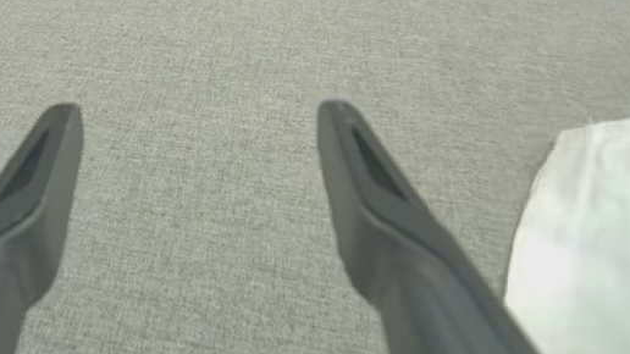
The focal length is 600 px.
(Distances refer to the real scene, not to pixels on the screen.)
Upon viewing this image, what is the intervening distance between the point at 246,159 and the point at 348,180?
0.469 ft

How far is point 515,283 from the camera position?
8.35 inches

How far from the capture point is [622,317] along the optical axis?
0.211m

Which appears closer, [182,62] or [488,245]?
[488,245]

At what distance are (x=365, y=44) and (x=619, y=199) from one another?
0.120m

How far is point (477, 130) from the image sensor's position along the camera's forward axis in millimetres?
261

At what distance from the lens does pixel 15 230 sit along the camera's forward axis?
71 mm

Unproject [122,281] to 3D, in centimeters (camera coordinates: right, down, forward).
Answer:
(-6.2, 3.4, 19.2)

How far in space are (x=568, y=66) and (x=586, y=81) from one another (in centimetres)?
1.2

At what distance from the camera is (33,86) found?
24.7 centimetres

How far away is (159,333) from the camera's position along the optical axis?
184mm

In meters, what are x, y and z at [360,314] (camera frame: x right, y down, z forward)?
(0.013, 0.041, 0.198)

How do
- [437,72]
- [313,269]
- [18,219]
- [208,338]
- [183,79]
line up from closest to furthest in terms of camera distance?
1. [18,219]
2. [208,338]
3. [313,269]
4. [183,79]
5. [437,72]

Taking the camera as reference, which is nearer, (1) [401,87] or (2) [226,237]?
(2) [226,237]

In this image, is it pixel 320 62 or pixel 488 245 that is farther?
pixel 320 62

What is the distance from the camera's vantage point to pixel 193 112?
9.68 inches

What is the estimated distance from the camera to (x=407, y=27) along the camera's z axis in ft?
1.021

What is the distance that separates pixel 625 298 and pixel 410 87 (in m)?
0.110

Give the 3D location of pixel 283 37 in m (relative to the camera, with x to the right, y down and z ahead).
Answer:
(-0.014, -0.069, 0.292)

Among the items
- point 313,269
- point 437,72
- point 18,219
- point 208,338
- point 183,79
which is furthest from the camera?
point 437,72

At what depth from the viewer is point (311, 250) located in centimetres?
21.0

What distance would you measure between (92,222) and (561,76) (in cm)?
21.7

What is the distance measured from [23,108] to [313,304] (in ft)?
0.475
